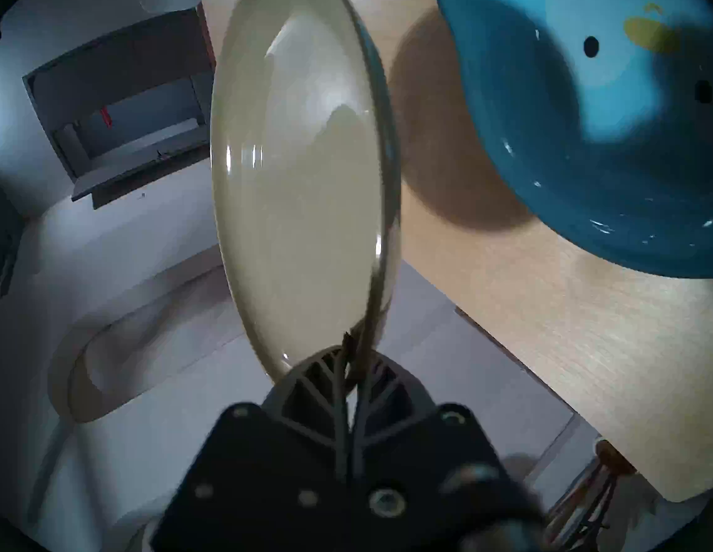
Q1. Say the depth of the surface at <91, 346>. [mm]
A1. 1725 mm.

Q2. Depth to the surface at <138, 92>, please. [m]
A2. 2.913 m.

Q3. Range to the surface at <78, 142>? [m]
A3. 3.942 m.

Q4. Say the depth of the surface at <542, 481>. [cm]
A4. 97.7 cm.

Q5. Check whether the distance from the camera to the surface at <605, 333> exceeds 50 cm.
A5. No.

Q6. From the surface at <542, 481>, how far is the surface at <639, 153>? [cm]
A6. 129.5 cm.

